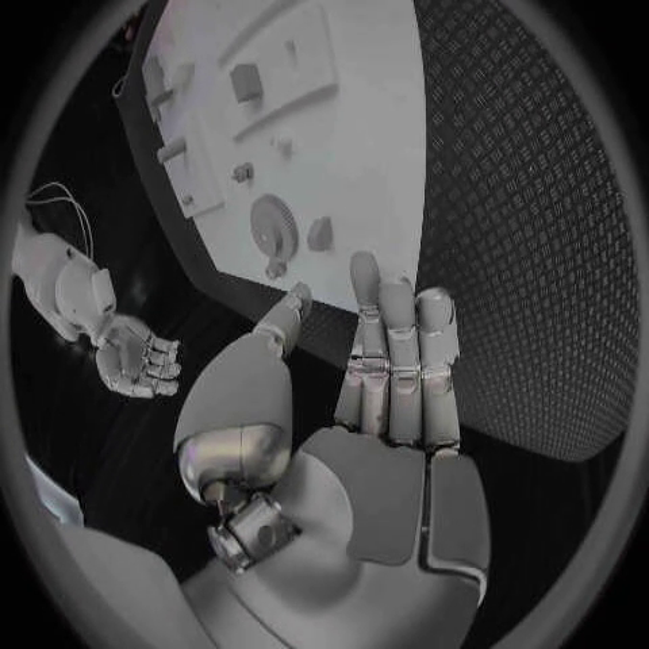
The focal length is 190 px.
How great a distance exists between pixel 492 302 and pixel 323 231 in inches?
5.56

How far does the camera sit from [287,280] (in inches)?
9.05

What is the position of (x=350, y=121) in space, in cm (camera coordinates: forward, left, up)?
(8.8, -1.5, 10.2)

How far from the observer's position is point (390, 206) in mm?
112

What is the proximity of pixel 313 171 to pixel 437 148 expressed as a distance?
89 millimetres

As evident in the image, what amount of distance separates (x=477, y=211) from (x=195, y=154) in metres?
0.285

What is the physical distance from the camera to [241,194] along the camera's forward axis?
0.175 metres

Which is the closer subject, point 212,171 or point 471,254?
point 471,254

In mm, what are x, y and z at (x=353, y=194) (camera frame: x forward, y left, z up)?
(120, -19, 76)

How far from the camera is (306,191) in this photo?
5.43 inches

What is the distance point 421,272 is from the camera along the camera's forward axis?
13.5 centimetres

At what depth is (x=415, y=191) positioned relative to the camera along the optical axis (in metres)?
0.097

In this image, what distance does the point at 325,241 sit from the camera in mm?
143

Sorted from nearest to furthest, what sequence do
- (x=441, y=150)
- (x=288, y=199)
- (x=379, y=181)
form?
(x=441, y=150) < (x=379, y=181) < (x=288, y=199)

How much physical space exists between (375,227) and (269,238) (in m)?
0.103

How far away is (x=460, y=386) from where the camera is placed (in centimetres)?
17.6

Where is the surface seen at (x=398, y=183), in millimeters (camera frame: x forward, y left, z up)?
(99, -45, 72)

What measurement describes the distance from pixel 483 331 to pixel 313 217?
17.0 cm

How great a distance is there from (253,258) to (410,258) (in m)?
0.206

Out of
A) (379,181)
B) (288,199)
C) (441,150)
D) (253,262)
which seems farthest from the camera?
(253,262)

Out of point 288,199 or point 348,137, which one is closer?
point 348,137

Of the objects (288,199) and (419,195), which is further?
(288,199)

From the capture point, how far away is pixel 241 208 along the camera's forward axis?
7.49 inches
